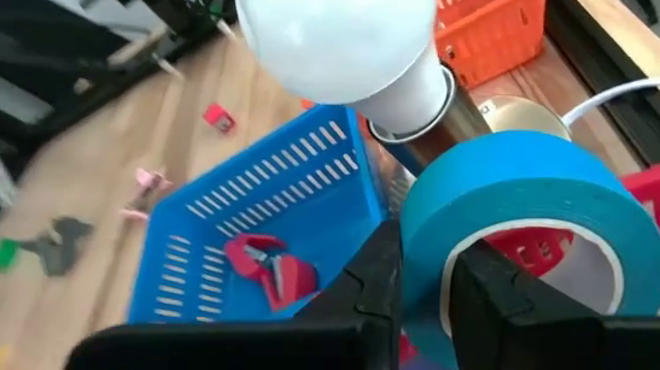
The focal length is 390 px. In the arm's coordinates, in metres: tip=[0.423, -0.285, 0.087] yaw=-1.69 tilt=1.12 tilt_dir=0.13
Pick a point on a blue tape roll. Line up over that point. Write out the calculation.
Blue tape roll: pixel (515, 175)
Spot straight below the gripper: (425, 234)
Error right in the picture ≈ 0.029 m
Error up in the picture ≈ -0.006 m (measured in the arm's xy plane; from this camera angle, the point appears above the landing spot)
Picture right, in the arm's axes = (cos(yaw), sin(yaw)) = (cos(-1.69), sin(-1.69)) = (-0.119, -0.993)
Picture up, in the arm's axes = (-sin(yaw), cos(yaw)) = (0.993, -0.119)
Move = error right · picture right + error up · picture up = 0.029 · (-0.119, -0.993) + (-0.006) · (0.993, -0.119) = (-0.009, -0.028) m
New position = tip + move = (0.423, -0.285) + (-0.009, -0.028) = (0.414, -0.313) m
Distance to move = √((-0.009)² + (-0.028)²) = 0.029 m
Lined up already (within 0.02 m)? 0.029 ≥ 0.02, so no
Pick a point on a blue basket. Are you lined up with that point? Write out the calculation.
Blue basket: pixel (292, 191)
Spot straight below the gripper: (425, 234)
Error right in the picture ≈ -0.114 m
Error up in the picture ≈ 0.097 m
Picture right, in the arm's axes = (cos(yaw), sin(yaw)) = (cos(-1.69), sin(-1.69)) = (-0.119, -0.993)
Picture up, in the arm's axes = (-sin(yaw), cos(yaw)) = (0.993, -0.119)
Move = error right · picture right + error up · picture up = -0.114 · (-0.119, -0.993) + 0.097 · (0.993, -0.119) = (0.110, 0.102) m
New position = tip + move = (0.423, -0.285) + (0.110, 0.102) = (0.533, -0.183) m
Distance to move = √(0.110² + 0.102²) = 0.150 m
Lined up (within 0.02 m)? 0.150 ≥ 0.02, so no
